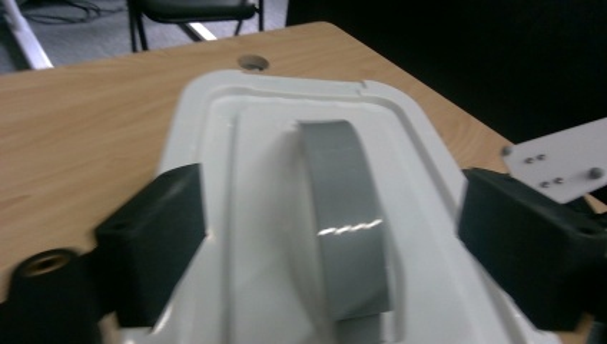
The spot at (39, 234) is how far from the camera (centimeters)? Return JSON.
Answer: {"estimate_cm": 25.0}
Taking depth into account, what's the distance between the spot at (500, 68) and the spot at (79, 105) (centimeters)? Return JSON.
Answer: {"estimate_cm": 117.2}
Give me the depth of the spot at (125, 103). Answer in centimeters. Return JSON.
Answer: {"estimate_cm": 37.2}
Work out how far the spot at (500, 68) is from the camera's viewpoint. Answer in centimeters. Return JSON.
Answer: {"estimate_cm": 103.3}
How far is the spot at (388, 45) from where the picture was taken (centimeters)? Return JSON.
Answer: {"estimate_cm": 125.0}
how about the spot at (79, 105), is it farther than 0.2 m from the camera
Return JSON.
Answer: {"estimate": true}
